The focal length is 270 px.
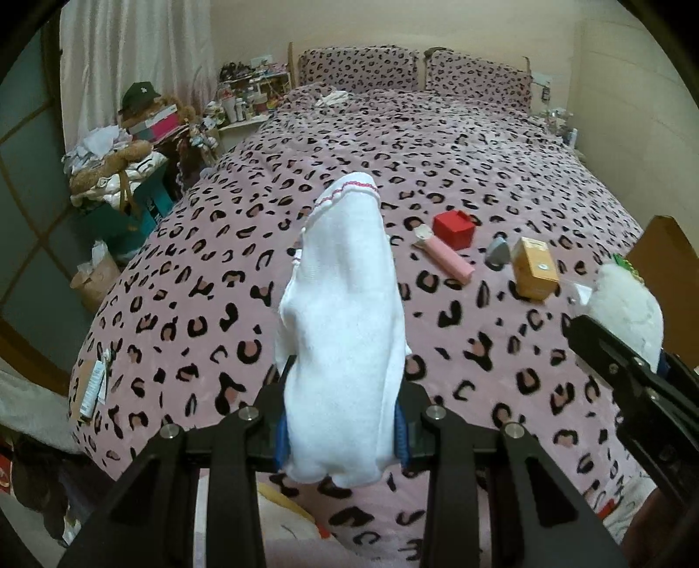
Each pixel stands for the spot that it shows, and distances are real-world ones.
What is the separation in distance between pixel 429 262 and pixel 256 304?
245 millimetres

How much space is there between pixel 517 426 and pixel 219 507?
8.5cm

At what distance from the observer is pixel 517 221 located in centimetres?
40.5

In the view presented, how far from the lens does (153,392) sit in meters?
0.277

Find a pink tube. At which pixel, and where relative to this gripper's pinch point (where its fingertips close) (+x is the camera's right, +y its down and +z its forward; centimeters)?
(446, 256), offset (13.9, -8.3, 20.8)

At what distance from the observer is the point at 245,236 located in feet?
1.407

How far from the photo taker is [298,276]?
0.357 feet

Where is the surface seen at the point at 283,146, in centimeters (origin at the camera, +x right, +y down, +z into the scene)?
(-17.2, -42.8, 69.6)

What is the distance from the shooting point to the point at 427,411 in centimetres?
7.6

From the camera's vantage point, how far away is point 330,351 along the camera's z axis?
3.21 inches

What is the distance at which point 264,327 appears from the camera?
32.7cm

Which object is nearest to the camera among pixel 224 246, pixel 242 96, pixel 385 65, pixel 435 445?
pixel 435 445

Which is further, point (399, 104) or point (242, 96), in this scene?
point (242, 96)

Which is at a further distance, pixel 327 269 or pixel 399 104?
pixel 399 104

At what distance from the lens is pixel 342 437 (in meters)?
0.073

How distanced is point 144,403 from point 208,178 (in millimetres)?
607

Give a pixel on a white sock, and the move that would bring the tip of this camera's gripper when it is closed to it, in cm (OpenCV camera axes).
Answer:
(345, 306), offset (0.1, -3.0, -4.1)

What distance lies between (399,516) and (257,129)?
1807 mm

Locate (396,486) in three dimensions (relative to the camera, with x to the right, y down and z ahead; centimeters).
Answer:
(5.4, 19.2, 21.1)
